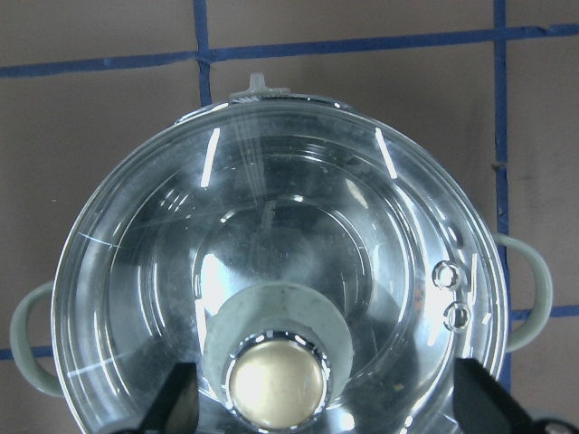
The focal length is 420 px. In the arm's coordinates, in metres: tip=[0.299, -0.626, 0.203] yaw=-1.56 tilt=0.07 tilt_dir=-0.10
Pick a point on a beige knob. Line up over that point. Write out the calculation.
Beige knob: pixel (276, 385)
Spot straight below the gripper: (321, 362)
Gap right in the image ≈ -0.018 m
Gap up in the image ≈ -0.009 m
Image right, in the arm's axes = (cos(yaw), sin(yaw)) = (cos(-1.56), sin(-1.56)) = (0.011, -1.000)
Image up, in the arm's axes = (-sin(yaw), cos(yaw)) = (1.000, 0.011)
Move = gap right × image right + gap up × image up = -0.018 × (0.011, -1.000) + (-0.009) × (1.000, 0.011) = (-0.009, 0.018) m
Target = tip + move = (0.299, -0.626) + (-0.009, 0.018) = (0.290, -0.608) m
Distance to move = √((-0.009)² + 0.018²) = 0.02012 m
Already lined up (within 0.02 m)? 0.02012 ≥ 0.02, so no
